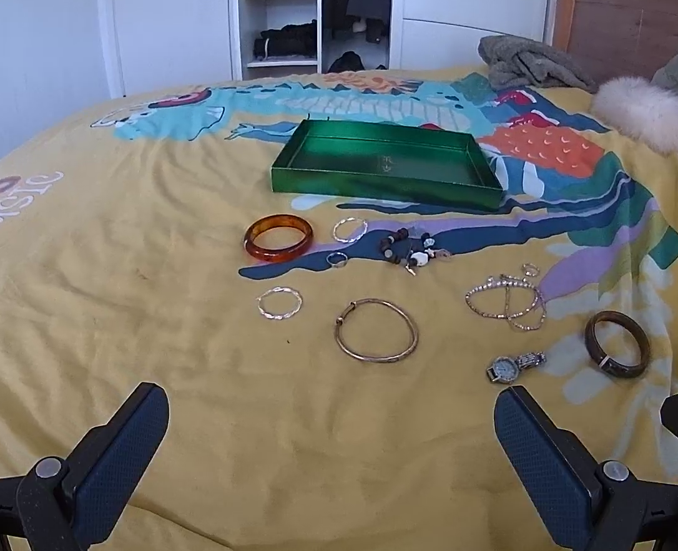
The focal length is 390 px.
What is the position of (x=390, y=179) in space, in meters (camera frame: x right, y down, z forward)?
(0.064, -0.119, 0.464)

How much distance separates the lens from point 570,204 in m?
0.470

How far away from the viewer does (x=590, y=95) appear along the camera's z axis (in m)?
0.759

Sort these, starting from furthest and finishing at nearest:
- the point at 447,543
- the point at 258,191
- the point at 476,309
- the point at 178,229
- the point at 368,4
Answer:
the point at 368,4 > the point at 258,191 > the point at 178,229 > the point at 476,309 > the point at 447,543

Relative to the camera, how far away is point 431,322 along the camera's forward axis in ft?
1.066

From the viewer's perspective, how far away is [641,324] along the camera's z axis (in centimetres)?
29.9

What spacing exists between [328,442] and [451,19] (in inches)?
69.65

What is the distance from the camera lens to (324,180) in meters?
0.473

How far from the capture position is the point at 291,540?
191 mm

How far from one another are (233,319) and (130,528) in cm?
19.6

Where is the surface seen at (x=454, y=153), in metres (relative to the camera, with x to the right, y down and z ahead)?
(0.201, -0.209, 0.621)

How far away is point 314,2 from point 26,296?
2134 millimetres

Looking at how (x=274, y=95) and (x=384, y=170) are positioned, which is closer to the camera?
(x=384, y=170)

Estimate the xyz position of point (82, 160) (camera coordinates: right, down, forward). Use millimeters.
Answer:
(-516, -233, 624)

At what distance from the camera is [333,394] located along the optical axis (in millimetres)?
270

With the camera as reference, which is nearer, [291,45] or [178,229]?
[178,229]

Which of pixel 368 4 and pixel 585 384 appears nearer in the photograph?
pixel 585 384

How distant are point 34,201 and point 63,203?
0.288 feet

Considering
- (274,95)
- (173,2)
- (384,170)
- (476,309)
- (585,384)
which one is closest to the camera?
(585,384)

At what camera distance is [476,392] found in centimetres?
26.8

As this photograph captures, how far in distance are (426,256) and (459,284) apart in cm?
4.7

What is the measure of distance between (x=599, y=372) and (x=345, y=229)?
29.9cm

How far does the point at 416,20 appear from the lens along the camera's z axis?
140.5 cm
